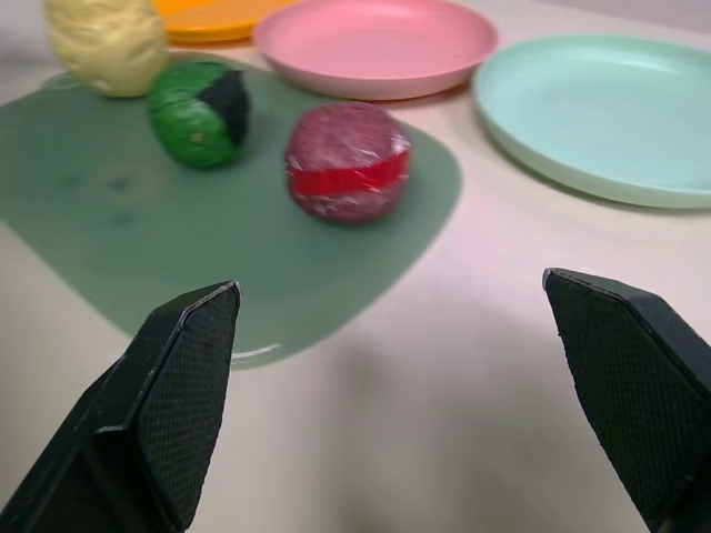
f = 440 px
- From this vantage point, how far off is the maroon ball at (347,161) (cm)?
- 19.1 centimeters
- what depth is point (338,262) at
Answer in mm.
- 210 millimeters
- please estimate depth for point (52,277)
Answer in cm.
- 20.9 centimeters
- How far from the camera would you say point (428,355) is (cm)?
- 17.4 centimeters
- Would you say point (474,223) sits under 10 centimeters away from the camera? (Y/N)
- N
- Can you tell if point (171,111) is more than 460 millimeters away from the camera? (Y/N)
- N
